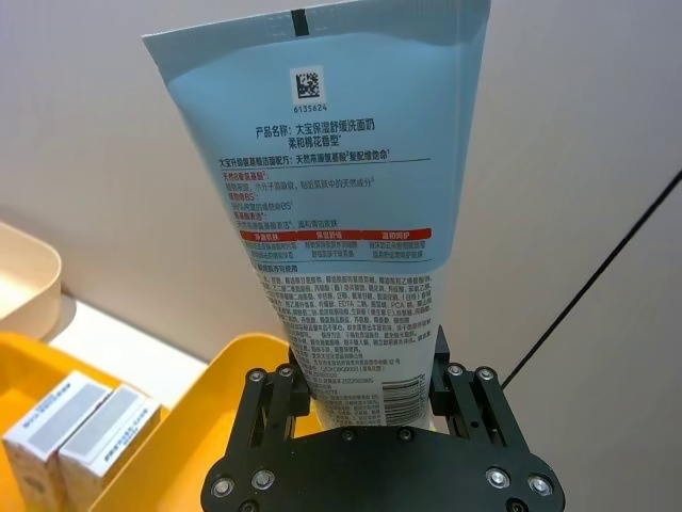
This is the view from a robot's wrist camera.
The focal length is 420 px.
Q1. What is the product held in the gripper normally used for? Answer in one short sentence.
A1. It is used for washing the face.

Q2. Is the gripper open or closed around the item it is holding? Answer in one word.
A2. Closed

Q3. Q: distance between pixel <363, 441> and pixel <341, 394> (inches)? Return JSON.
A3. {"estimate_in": 1.1}

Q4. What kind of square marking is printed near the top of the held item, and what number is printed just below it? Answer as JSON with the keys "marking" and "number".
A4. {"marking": "2D barcode", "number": "6135624"}

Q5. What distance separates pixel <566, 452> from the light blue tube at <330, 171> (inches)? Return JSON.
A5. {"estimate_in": 16.4}

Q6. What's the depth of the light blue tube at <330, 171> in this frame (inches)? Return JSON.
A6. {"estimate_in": 3.8}

